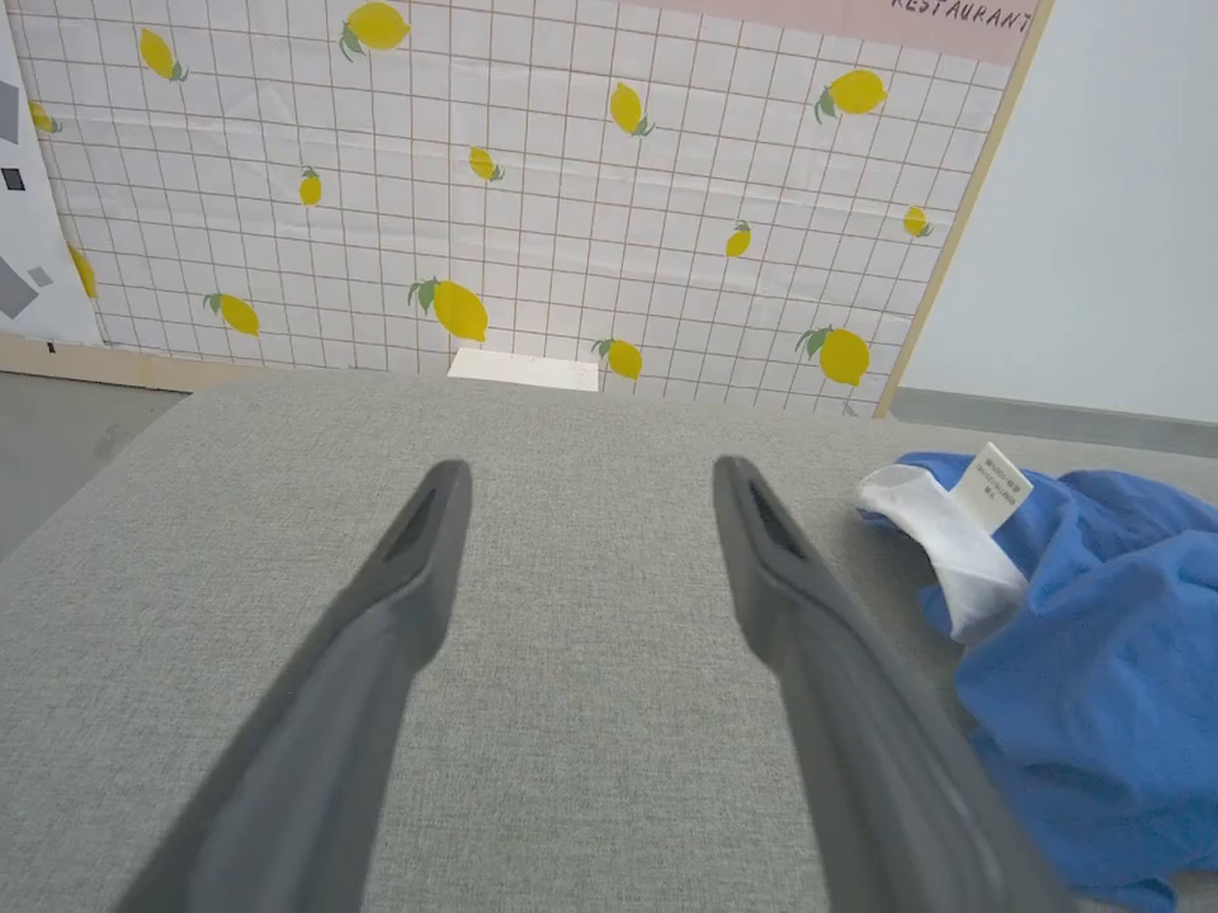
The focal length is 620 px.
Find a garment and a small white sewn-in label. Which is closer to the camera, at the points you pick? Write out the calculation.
Garment: pixel (1153, 661), depth: about 17.8 cm
Small white sewn-in label: pixel (994, 488), depth: about 23.0 cm
Comparison: 17.8 < 23.0
Answer: garment
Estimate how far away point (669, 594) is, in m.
0.27
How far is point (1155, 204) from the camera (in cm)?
96.2
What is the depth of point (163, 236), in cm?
86.5
